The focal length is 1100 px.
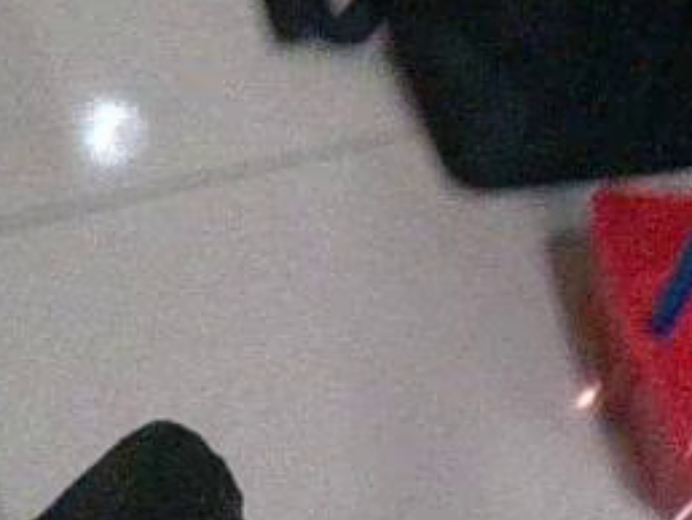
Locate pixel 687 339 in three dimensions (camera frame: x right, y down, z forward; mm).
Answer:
(240, 55, 749)

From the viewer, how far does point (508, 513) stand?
0.715 metres

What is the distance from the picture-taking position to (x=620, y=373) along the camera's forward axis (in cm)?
76.5

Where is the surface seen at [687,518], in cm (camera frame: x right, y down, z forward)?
(22.8, 17.2, 69.8)

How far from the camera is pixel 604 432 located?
74.8 centimetres

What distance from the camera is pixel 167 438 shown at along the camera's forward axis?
98 millimetres

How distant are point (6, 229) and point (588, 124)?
17.18 inches

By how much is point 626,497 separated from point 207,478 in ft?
2.207

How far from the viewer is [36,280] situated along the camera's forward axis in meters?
0.804

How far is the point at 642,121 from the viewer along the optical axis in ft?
2.780

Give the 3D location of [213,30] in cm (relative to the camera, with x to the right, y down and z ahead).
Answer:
(-10.4, -18.2, 93.4)

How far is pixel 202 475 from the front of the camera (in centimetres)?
9.5

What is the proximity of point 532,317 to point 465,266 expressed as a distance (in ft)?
0.212

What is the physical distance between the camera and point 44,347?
773mm

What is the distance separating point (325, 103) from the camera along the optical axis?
0.902 metres

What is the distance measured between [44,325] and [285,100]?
262mm
